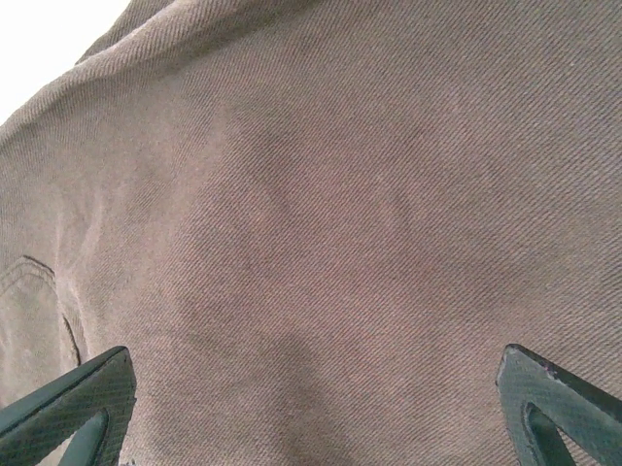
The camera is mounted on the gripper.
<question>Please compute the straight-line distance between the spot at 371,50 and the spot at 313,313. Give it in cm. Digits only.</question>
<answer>9.9</answer>
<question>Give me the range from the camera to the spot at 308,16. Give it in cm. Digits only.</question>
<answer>13.7</answer>
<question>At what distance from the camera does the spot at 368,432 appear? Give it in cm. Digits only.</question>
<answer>15.2</answer>
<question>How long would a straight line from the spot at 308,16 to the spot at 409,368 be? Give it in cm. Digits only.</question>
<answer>13.4</answer>
